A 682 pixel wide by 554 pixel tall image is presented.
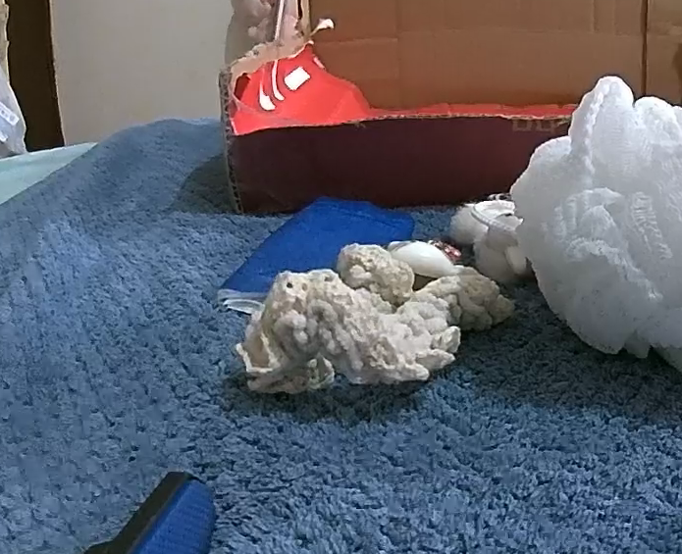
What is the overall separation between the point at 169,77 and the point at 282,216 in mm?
1358

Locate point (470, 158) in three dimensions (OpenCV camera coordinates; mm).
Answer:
(52, -49, 242)

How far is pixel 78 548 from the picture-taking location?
3.94 inches

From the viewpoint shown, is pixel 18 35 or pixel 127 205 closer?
pixel 127 205

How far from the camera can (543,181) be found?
0.446 feet

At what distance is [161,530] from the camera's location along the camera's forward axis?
89 mm

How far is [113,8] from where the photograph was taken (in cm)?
140.3

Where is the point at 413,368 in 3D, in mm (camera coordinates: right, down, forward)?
(15, 19, 127)

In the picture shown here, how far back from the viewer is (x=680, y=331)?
0.383 feet

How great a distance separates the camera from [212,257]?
22.4cm

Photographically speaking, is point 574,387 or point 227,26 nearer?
point 574,387

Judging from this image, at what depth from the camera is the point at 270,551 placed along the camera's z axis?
0.099 m

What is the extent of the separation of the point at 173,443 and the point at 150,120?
1.529m

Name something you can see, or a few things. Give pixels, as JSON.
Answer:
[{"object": "white mesh puff", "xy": [672, 232]}]

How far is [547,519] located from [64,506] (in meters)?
0.096

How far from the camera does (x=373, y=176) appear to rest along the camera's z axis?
252 millimetres

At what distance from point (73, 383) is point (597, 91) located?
0.489 feet

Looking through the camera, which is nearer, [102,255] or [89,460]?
[89,460]
